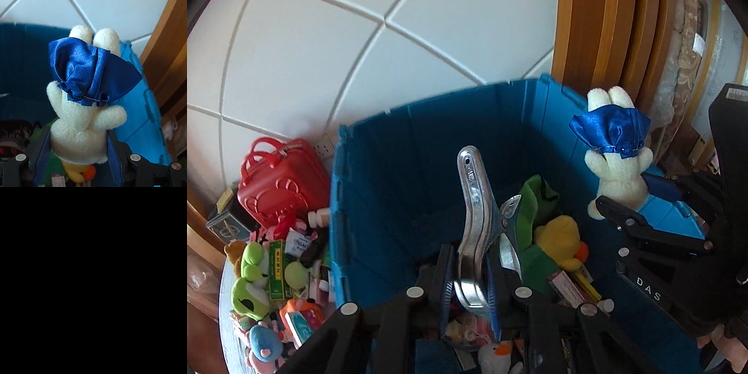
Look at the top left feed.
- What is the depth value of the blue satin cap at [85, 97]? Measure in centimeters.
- Approximately 9.1 centimeters.
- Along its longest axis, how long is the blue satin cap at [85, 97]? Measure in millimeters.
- Estimated 60 millimeters.
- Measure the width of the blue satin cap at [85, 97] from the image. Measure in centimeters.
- I'd estimate 3.8 centimeters.
